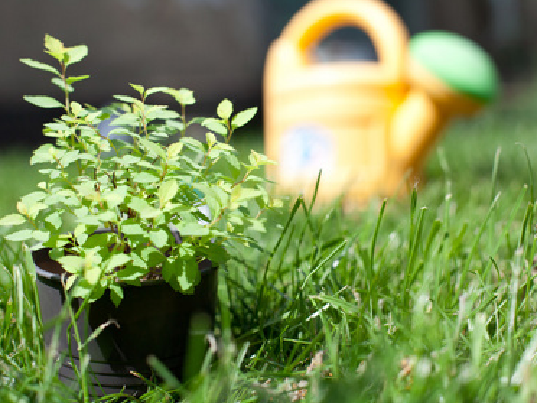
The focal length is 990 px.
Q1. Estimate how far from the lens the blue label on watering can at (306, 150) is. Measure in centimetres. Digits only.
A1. 104.9

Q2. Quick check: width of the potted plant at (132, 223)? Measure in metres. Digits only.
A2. 0.192

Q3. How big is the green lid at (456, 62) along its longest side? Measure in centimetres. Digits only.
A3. 10.0

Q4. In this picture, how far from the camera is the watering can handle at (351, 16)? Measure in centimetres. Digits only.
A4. 106.6

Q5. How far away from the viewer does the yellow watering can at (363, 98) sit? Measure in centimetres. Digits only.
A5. 103.0

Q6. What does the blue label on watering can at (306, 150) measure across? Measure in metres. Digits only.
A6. 0.061

